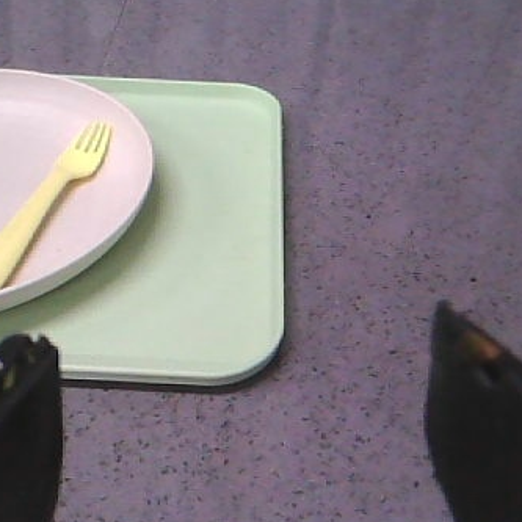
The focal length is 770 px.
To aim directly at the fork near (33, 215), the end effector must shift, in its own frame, down.
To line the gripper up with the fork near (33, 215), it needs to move 10.9 centimeters left.
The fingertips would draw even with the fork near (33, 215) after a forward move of 28.7 centimeters.
